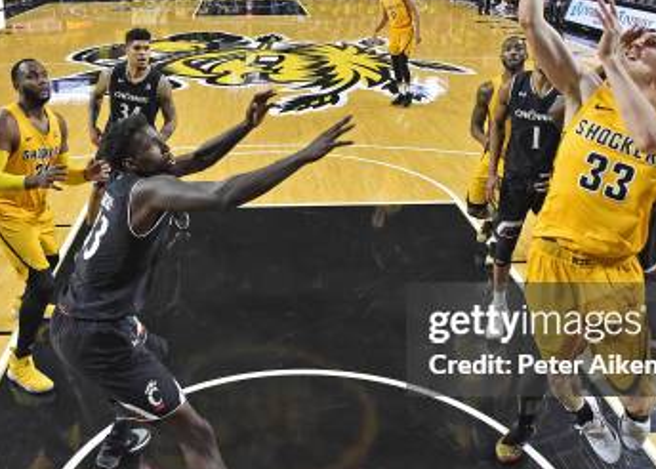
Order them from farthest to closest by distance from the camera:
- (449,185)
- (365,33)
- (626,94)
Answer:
(365,33), (449,185), (626,94)

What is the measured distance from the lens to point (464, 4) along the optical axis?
24.4 m

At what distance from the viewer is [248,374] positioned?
4.83 meters

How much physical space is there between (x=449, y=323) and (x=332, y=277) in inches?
38.6

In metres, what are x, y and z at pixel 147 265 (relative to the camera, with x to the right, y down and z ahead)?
(-0.72, 0.13, 3.19)

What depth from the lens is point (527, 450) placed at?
13.8ft

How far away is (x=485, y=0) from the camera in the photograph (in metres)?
22.0

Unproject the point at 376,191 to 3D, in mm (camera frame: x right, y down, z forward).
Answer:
(488, -436, 8096)

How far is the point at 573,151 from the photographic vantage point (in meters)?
3.41

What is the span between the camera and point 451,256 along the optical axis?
21.4 feet

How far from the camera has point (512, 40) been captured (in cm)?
592

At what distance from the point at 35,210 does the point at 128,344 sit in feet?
6.35

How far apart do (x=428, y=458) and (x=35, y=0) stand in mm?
25577

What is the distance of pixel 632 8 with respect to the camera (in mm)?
16477

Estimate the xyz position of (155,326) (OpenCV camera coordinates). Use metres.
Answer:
(-1.16, 0.62, 5.35)

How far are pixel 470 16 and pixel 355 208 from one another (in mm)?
15449

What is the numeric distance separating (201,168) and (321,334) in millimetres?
1922

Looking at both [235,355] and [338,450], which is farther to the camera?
[235,355]

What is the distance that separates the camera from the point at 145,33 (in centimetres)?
578

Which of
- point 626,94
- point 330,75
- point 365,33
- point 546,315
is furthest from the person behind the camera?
point 365,33

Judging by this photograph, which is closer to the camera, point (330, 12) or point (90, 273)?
point (90, 273)

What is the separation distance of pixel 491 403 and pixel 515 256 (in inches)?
88.7

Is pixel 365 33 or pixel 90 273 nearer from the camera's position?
pixel 90 273
